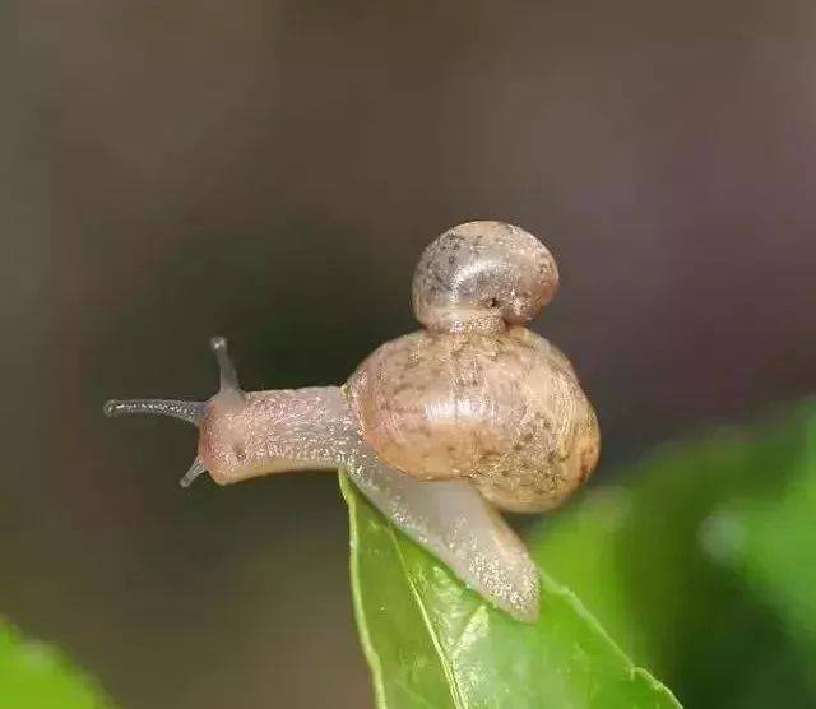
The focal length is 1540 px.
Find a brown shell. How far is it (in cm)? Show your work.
Location: (480, 413)
Edge pixels: (352, 375), (597, 449)
Size in pixels = sqrt((597 - 352)^2 + (449 - 375)^2) = 256 px
Physical size: about 1.2 cm
Depth = focal length * physical size / size in pixels = 1540 * 1.2 / 256 = 7.2 cm
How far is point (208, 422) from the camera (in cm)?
8.2
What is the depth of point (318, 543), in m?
0.107
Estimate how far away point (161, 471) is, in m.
0.104
